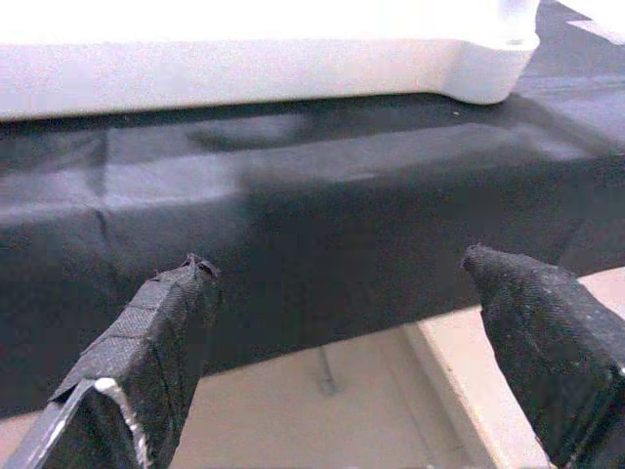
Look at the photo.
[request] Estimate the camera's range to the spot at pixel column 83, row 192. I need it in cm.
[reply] 15.5 cm
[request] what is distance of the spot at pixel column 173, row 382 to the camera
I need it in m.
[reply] 0.073 m
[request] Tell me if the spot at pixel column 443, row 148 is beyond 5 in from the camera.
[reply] Yes
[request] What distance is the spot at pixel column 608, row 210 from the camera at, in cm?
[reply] 23.6 cm
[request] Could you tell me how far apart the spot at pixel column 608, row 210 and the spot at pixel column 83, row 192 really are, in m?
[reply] 0.280 m
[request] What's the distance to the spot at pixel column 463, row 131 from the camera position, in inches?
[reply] 8.5 in
